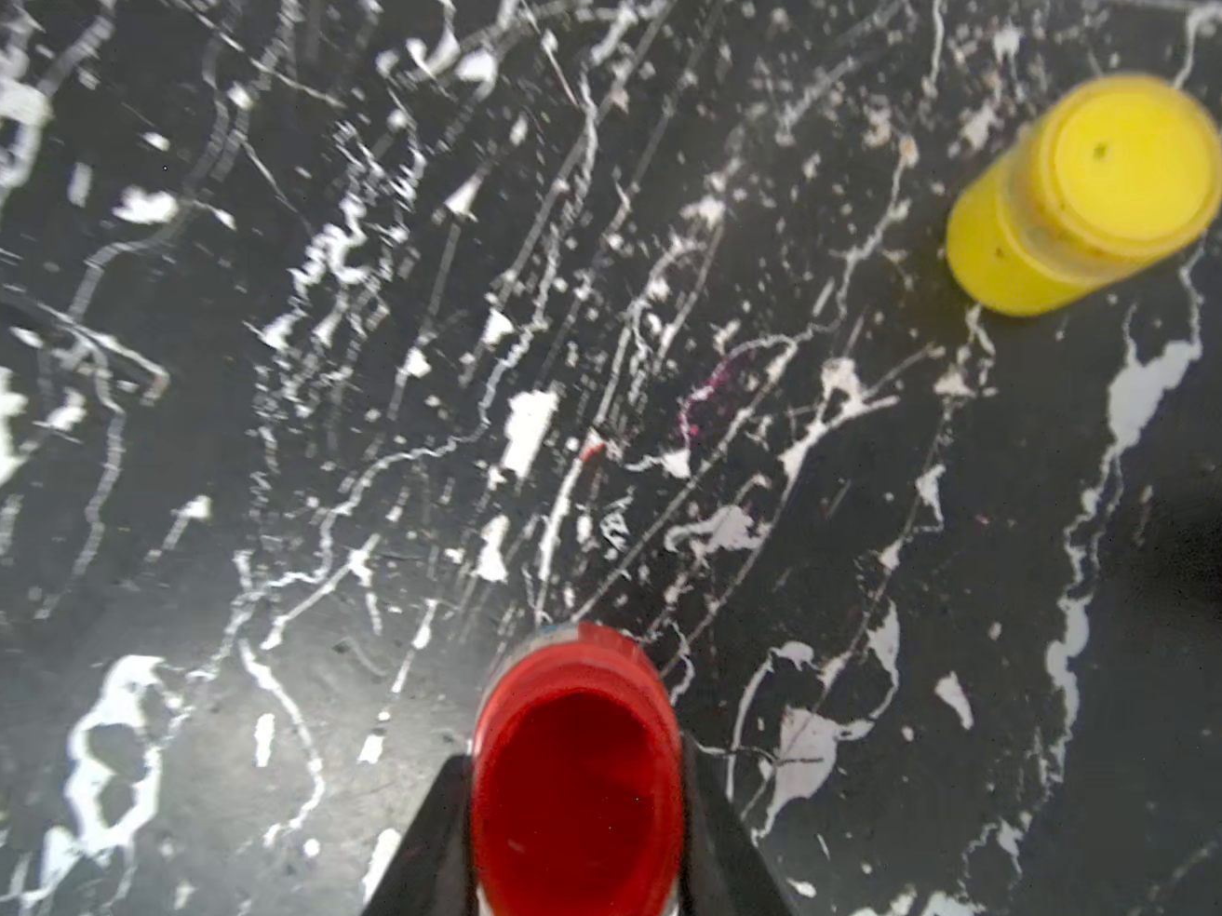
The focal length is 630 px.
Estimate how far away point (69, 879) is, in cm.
14.3
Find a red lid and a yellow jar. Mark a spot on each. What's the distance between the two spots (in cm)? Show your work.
Red lid: pixel (543, 883), depth: about 7.7 cm
Yellow jar: pixel (1102, 194), depth: about 11.3 cm
Difference in the image plane: about 13.5 cm
Depth difference = 11.3 - 7.7 = 3.6 cm
Straight-line distance = sqrt(difference in the image plane^2 + depth difference^2) = sqrt(13.5^2 + 3.6^2) = 14.0 cm
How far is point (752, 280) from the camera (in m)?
0.149
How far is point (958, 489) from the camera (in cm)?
14.2
